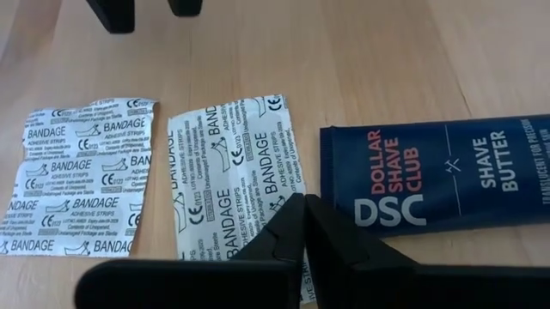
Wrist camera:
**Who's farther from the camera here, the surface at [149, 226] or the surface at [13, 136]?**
For the surface at [149, 226] versus the surface at [13, 136], the deeper object is the surface at [13, 136].

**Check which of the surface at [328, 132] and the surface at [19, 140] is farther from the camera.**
Between the surface at [328, 132] and the surface at [19, 140], the object deeper in the scene is the surface at [19, 140].

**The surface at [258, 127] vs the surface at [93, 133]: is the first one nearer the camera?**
yes

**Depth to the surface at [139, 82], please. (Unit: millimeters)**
The camera sees the surface at [139, 82] at a depth of 161 mm.

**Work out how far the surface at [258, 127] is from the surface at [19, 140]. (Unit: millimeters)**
The surface at [19, 140] lies at a distance from the surface at [258, 127] of about 158 mm.

